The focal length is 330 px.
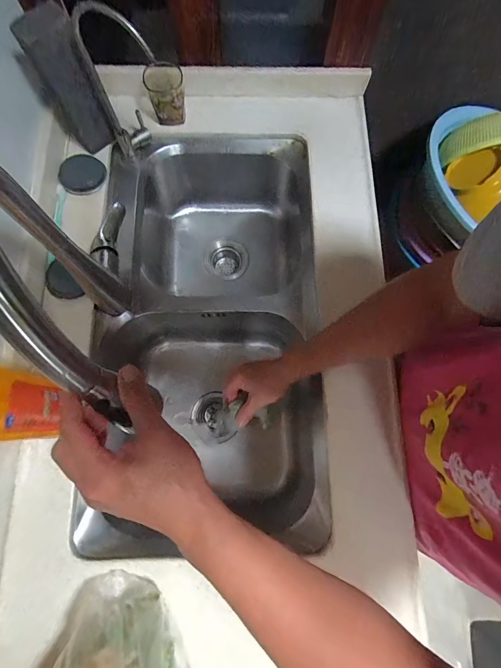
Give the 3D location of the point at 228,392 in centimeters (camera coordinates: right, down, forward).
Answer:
(-3.7, 10.0, 56.5)

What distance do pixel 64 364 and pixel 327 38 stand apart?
851 mm

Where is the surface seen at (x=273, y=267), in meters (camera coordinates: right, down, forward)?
(0.058, -0.162, 0.814)

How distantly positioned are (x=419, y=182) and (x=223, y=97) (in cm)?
44.2

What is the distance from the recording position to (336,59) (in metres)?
0.765

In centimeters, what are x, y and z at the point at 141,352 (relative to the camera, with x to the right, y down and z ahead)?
(-24.8, 4.2, 75.5)

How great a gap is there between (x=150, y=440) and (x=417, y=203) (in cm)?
69.4

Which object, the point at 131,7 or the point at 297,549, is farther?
the point at 131,7

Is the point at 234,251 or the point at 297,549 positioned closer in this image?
the point at 297,549

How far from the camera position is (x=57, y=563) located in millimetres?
486

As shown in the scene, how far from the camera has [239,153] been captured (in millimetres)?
715

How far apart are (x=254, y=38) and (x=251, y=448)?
900 mm

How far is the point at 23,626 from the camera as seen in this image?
0.474 meters

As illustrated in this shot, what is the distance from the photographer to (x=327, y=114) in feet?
2.326

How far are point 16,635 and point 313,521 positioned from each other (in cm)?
45.3

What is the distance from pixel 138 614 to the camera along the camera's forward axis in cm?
43.3

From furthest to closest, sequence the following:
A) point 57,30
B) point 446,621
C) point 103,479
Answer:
point 446,621, point 57,30, point 103,479

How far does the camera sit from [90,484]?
0.756 feet

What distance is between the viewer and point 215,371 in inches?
31.04

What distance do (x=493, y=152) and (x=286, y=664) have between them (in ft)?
2.859

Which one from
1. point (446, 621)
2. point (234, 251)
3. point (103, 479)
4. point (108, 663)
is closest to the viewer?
point (103, 479)

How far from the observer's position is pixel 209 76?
667mm

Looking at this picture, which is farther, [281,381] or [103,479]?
[281,381]
